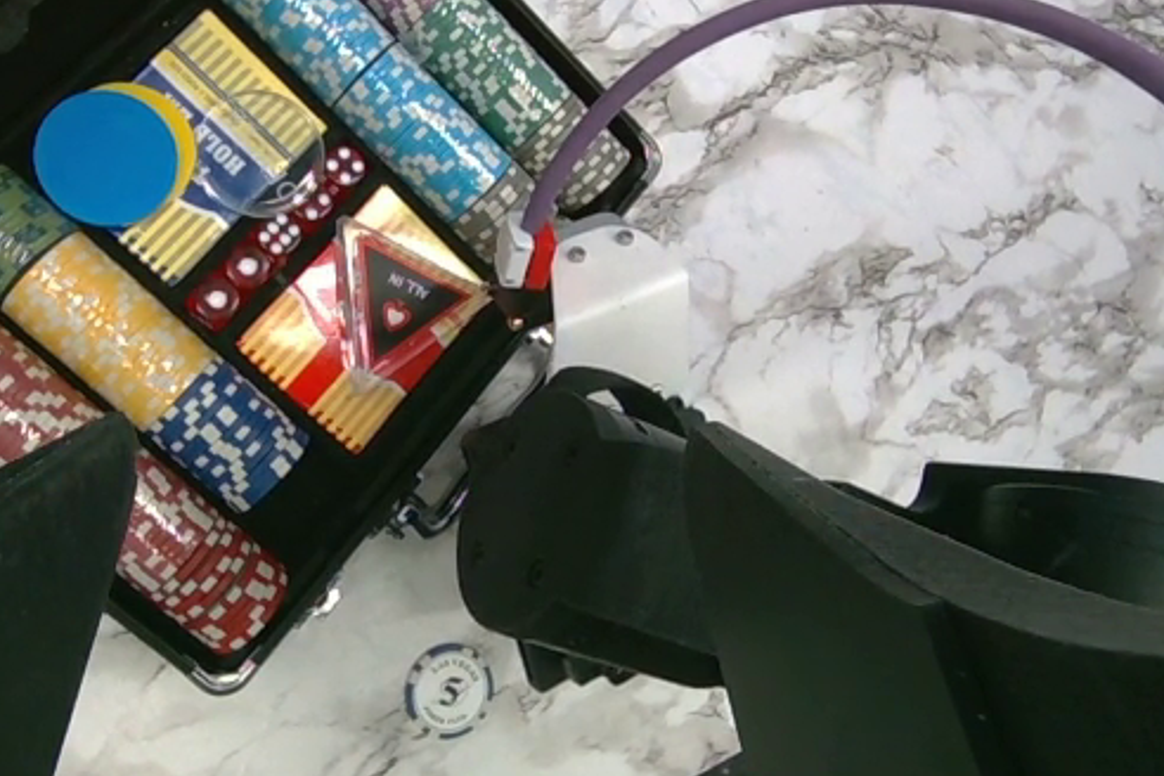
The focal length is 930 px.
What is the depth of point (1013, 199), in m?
0.551
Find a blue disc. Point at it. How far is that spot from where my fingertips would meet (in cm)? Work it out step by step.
Where the fingertips would meet: at (406, 445), depth ~ 14.9 cm
Blue disc: at (105, 150), depth ~ 33.7 cm
Forward = object depth - fingertip depth = 33.7 - 14.9 = 18.8 cm
Right of the fingertips ~ -11.8 cm
Down from the fingertips ~ -8.4 cm
Total distance = sqrt(forward**2 + right**2 + down**2) = sqrt(18.8**2 + (-11.8)**2 + (-8.4)**2) = 23.7 cm
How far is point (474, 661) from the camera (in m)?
0.408
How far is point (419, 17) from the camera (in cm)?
38.0
